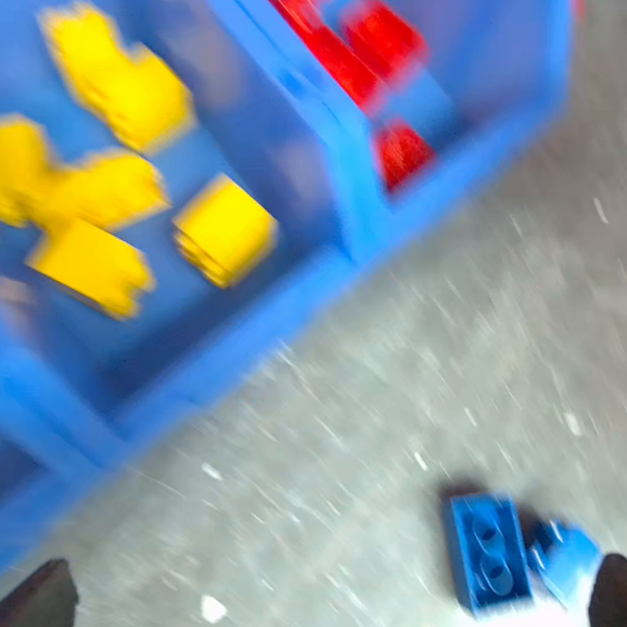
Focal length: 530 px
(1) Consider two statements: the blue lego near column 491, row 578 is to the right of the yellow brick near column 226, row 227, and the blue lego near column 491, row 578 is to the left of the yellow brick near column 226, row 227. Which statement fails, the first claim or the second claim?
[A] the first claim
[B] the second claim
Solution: [B]
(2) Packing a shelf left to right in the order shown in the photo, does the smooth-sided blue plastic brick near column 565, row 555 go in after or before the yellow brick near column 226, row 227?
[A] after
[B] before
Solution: [A]
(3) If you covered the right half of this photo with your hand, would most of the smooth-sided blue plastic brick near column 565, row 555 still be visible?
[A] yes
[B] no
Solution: [B]
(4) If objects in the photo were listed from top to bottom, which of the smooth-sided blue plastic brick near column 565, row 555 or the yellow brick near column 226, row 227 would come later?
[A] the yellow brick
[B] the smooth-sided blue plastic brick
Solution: [B]
